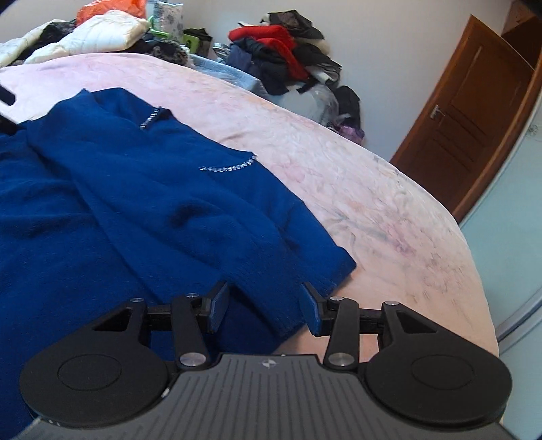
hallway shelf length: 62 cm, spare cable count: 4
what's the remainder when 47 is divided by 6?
5
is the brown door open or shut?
looks shut
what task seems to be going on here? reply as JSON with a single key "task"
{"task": "handling or folding a blue garment on a bed"}
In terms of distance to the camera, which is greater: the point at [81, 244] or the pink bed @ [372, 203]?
Farther: the pink bed @ [372, 203]
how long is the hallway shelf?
The hallway shelf is 62 cm long.
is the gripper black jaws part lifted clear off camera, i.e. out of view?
no, it's in view
